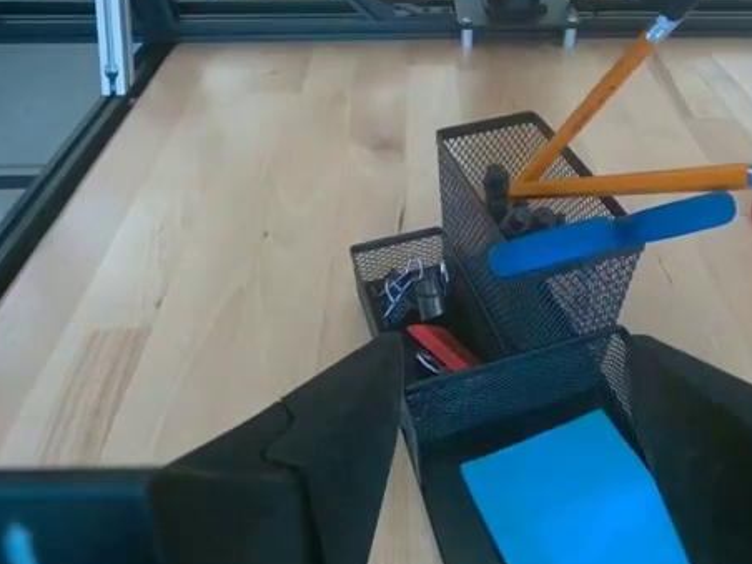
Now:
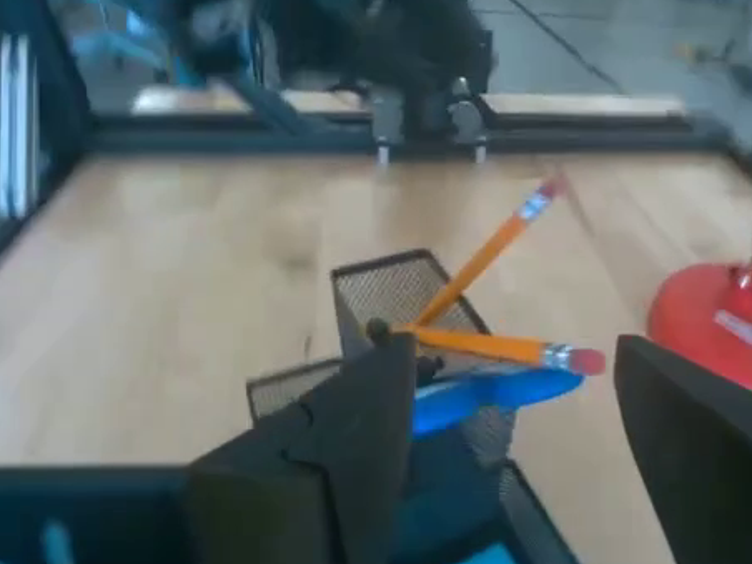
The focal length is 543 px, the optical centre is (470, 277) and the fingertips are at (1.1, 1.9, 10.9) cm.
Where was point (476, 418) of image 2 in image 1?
[592, 273]
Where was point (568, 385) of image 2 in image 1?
[720, 218]
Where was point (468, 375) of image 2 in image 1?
[598, 216]
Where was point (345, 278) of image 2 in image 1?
[451, 139]
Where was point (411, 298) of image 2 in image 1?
[516, 157]
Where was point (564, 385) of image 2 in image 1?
[717, 217]
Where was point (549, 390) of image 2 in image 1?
[698, 222]
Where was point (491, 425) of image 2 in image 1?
[609, 277]
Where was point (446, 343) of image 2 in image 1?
[568, 190]
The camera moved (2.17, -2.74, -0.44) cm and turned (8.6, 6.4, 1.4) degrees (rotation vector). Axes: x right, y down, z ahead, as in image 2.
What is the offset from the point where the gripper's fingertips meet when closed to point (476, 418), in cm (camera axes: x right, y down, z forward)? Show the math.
Match in image 1: (592, 273)
Lens distortion: small
With the camera's turn undone = (592, 273) rotated by (-8.6, -6.4, -1.4) degrees = (531, 352)
Disparity in y = 352 - 418 = -66 px
Pixels from centre = 352 - 277 = 75 px
Depth = (focal length * move down - pixels from centre * move ahead) / disparity = (543 * (-2.74) - 75 * (-0.44)) / (-66) = (-1487.82 - (-33)) / (-66) = -1454.82 / (-66) = 22.0 cm
Right of the camera = (x - centre x) * depth / focal length = (476 - 470) * 22.0 / 543 = 0.2 cm
Down from the camera = (y - centre y) * depth / focal length = (418 - 277) * 22.0 / 543 = 5.7 cm
From the fingertips = (right, down, depth) - fingertips = (0.2, 5.7, 22.0) - (1.1, 1.9, 10.9) = (-0.9, 3.8, 11.1) cm
Between the fingers? no
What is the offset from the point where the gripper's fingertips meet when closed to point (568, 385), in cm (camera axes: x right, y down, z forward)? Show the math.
Match in image 1: (720, 218)
Lens distortion: small
With the camera's turn undone = (720, 218) rotated by (-8.6, -6.4, -1.4) degrees = (648, 296)
Disparity in y = 296 - 385 = -89 px
Pixels from centre = 296 - 277 = 19 px
Depth = (focal length * move down - pixels from centre * move ahead) / disparity = (543 * (-2.74) - 19 * (-0.44)) / (-89) = (-1487.82 - (-8.36)) / (-89) = -1479.46 / (-89) = 16.6 cm
Right of the camera = (x - centre x) * depth / focal length = (568 - 470) * 16.6 / 543 = 3.0 cm
Down from the camera = (y - centre y) * depth / focal length = (385 - 277) * 16.6 / 543 = 3.3 cm
From the fingertips = (right, down, depth) - fingertips = (3.0, 3.3, 16.6) - (1.1, 1.9, 10.9) = (1.9, 1.4, 5.7) cm
Between the fingers? no
